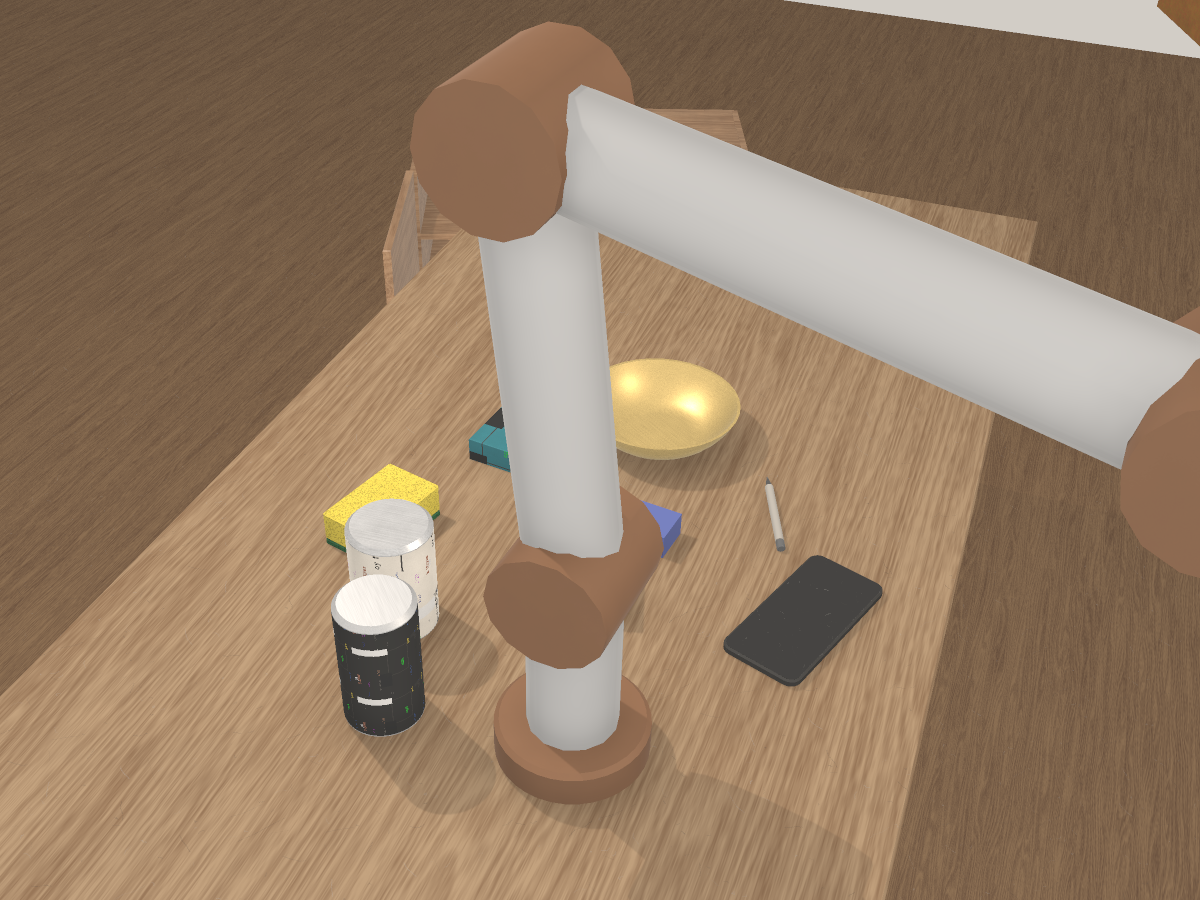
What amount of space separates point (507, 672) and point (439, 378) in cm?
45.8

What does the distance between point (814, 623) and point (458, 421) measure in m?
0.458

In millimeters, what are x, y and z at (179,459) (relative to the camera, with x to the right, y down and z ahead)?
(-900, 20, 2876)

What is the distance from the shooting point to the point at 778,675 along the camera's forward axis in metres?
1.134

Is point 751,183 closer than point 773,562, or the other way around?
point 751,183

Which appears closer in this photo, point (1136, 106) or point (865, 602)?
point (865, 602)

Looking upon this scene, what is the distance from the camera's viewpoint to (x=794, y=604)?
3.950 feet

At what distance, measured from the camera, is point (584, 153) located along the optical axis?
726mm

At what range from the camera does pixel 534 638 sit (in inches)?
37.25

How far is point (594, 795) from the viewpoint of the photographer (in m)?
1.023

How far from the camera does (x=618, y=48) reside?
193.95 inches

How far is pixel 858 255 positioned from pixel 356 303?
2866 millimetres

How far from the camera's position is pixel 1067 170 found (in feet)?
13.681

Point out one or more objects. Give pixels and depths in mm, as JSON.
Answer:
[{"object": "pen", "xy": [774, 516], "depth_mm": 1303}, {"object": "bowl", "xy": [670, 408], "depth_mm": 1452}]

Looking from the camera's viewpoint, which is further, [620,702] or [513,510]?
[513,510]

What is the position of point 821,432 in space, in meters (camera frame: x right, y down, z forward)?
(0.236, -0.019, 1.432)

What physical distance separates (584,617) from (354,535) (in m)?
0.278

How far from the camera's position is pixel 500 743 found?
1.036m
